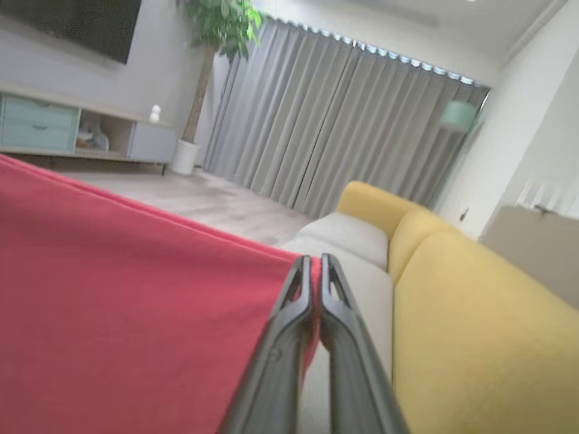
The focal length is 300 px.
true distance the point at (x=154, y=181) to the potted plant located at (x=216, y=25): 1.6 m
distance from the point at (x=193, y=192) to the yellow sofa located at (x=499, y=337): 2.8 m
the low cabinet located at (x=35, y=127) range from camera: 1.9 m
the yellow sofa located at (x=499, y=337) distance to camera: 0.4 m
the low cabinet located at (x=35, y=127) to the point at (x=280, y=114) dist: 2.4 m
the potted plant located at (x=216, y=25) distance from lens: 2.9 m
